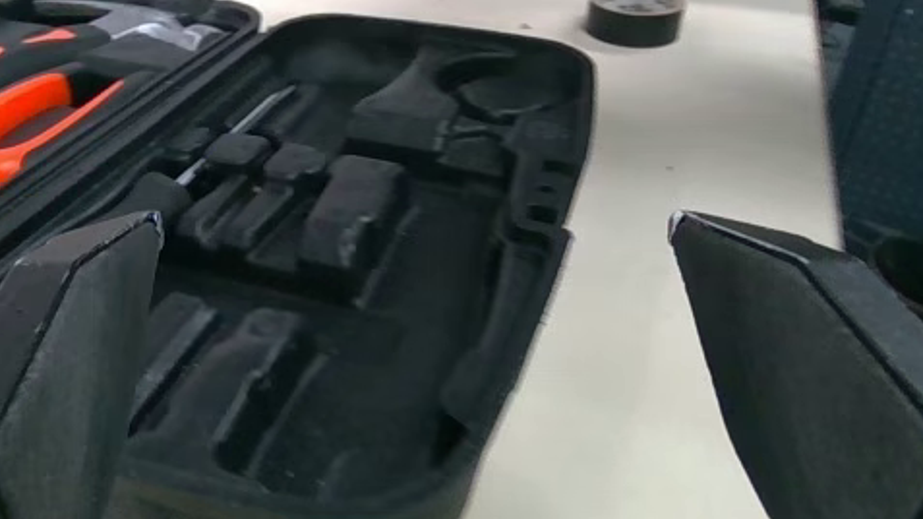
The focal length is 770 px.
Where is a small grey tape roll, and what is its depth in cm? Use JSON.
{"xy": [629, 14], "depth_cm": 37.9}
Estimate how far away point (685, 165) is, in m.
0.276
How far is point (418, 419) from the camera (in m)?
0.173
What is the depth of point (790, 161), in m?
0.280
